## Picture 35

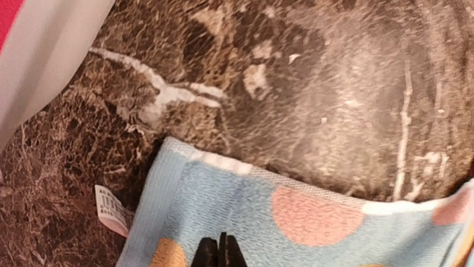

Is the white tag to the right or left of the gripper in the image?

left

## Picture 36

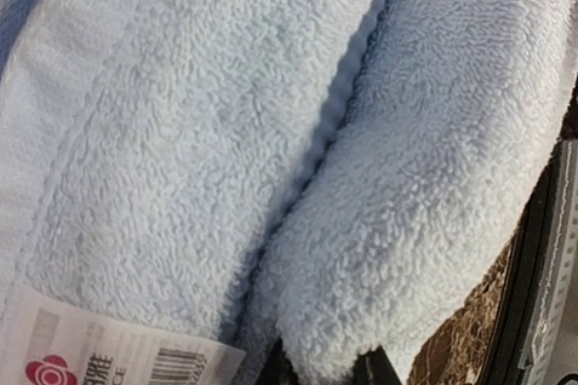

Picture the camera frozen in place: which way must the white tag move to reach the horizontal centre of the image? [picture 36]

right

